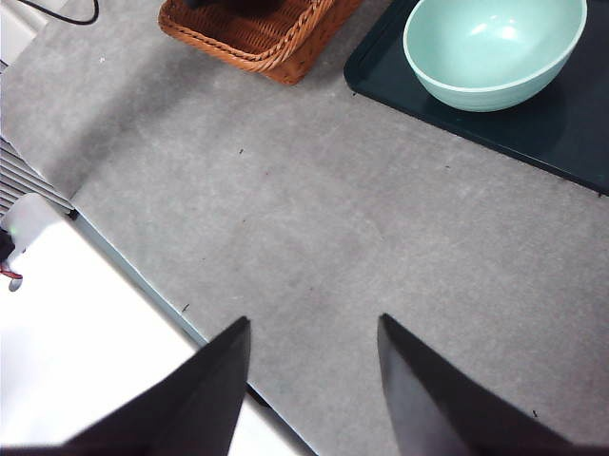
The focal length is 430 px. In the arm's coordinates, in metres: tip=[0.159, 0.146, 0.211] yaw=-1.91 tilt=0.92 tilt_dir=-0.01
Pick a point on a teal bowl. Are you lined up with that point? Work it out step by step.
Teal bowl: pixel (482, 56)
Where the gripper would land if lowered straight down: (426, 399)
Gap right in the image ≈ 0.078 m
Gap up in the image ≈ 0.262 m
Image right, in the arm's axes = (cos(yaw), sin(yaw)) = (cos(-1.91), sin(-1.91)) = (-0.333, -0.943)
Image up, in the arm's axes = (-sin(yaw), cos(yaw)) = (0.943, -0.333)
Move = gap right × image right + gap up × image up = 0.078 × (-0.333, -0.943) + 0.262 × (0.943, -0.333) = (0.221, -0.161) m
New position = tip + move = (0.159, 0.146) + (0.221, -0.161) = (0.380, -0.015) m
Distance to move = √(0.221² + (-0.161)²) = 0.273 m
Lined up (within 0.02 m)? 0.273 ≥ 0.02, so no
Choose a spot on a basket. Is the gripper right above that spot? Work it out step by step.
Basket: pixel (278, 45)
Where the gripper would land if lowered straight down: (426, 399)
Gap right in the image ≈ -0.080 m
Gap up in the image ≈ 0.277 m
Image right, in the arm's axes = (cos(yaw), sin(yaw)) = (cos(-1.91), sin(-1.91)) = (-0.333, -0.943)
Image up, in the arm's axes = (-sin(yaw), cos(yaw)) = (0.943, -0.333)
Move = gap right × image right + gap up × image up = -0.080 × (-0.333, -0.943) + 0.277 × (0.943, -0.333) = (0.288, -0.017) m
New position = tip + move = (0.159, 0.146) + (0.288, -0.017) = (0.447, 0.129) m
Distance to move = √(0.288² + (-0.017)²) = 0.289 m
Lined up (within 0.02 m)? 0.289 ≥ 0.02, so no
